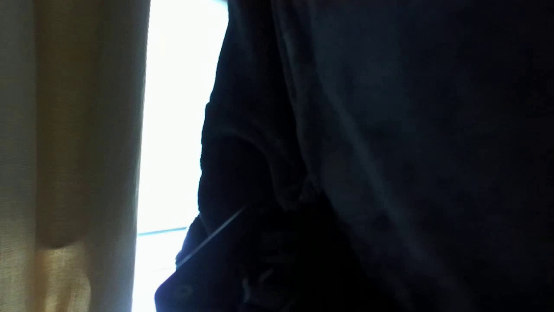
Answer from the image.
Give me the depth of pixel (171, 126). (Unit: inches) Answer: Roughly 40.0 in
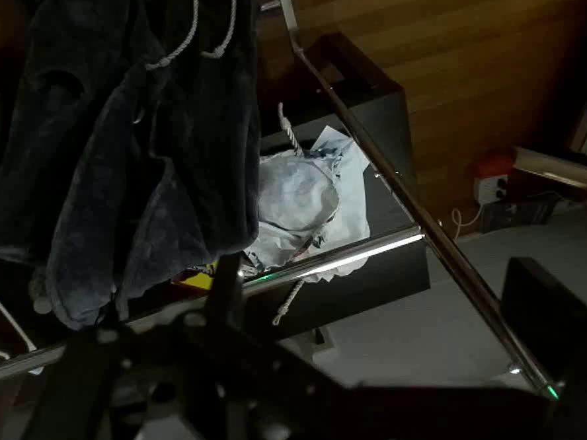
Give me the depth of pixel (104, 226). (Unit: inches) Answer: Roughly 26.7 in
